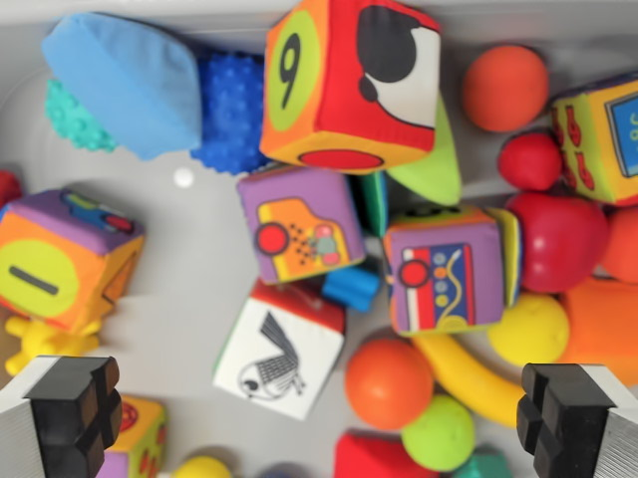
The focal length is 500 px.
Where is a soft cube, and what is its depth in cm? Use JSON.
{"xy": [345, 85], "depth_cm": 25.5}
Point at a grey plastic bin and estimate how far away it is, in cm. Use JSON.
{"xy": [200, 270], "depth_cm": 44.5}
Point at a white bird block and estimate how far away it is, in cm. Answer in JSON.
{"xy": [283, 359], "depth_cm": 37.7}
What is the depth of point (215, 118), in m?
0.334
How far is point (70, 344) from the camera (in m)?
0.416
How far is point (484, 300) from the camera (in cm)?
36.1
